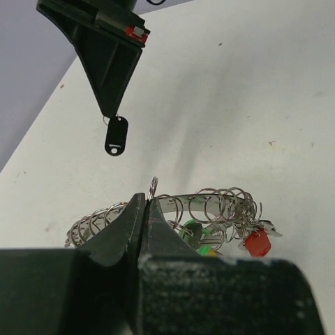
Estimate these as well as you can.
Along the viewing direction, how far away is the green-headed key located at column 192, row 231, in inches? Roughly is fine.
It's 7 inches away.
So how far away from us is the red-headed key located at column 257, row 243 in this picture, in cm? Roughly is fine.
That's 25 centimeters.
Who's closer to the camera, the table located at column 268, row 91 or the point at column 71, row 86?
The table located at column 268, row 91 is closest.
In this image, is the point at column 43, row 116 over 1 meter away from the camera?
No.
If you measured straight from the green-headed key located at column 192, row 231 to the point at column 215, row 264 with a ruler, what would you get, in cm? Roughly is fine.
roughly 15 centimeters
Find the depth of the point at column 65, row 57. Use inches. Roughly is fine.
The depth is 31 inches.
